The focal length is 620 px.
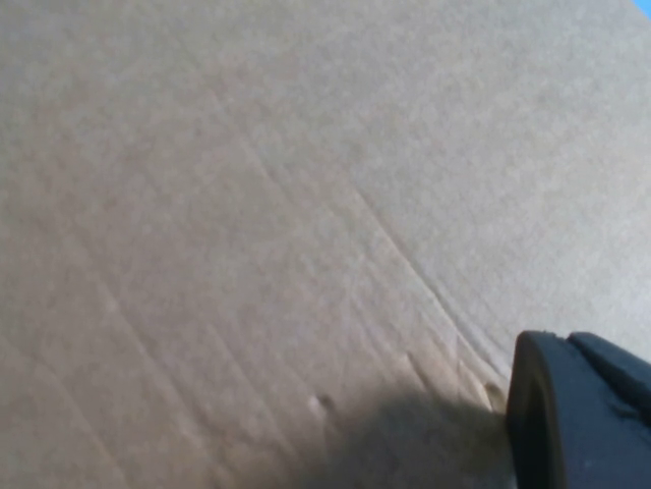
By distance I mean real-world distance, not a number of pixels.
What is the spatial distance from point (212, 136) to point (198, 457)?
0.06 meters

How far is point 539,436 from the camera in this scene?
96mm

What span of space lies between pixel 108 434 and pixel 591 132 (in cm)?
15.7

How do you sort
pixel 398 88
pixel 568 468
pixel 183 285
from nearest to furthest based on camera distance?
pixel 568 468, pixel 183 285, pixel 398 88

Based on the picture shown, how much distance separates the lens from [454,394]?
112mm

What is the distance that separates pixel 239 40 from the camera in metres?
0.14

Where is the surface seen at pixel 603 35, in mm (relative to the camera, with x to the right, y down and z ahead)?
(98, -77, 222)

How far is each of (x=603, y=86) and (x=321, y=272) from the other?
13.7 cm

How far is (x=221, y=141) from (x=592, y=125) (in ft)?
0.39

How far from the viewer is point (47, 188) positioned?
0.336ft

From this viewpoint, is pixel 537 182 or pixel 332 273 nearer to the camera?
pixel 332 273

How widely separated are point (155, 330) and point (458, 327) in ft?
0.19

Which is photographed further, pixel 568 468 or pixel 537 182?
pixel 537 182

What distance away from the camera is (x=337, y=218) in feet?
0.41

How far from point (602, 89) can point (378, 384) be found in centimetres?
14.3

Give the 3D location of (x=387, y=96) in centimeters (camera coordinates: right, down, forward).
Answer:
(1.4, -3.8, 15.3)

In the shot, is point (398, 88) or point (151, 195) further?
point (398, 88)

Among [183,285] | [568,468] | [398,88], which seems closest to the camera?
[568,468]

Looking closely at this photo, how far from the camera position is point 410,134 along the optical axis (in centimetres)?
14.8

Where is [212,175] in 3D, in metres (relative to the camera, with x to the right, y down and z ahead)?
(-0.022, -0.014, 0.117)

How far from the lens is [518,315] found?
0.427 feet

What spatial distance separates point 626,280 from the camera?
15.2cm

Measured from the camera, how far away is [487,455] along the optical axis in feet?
0.36
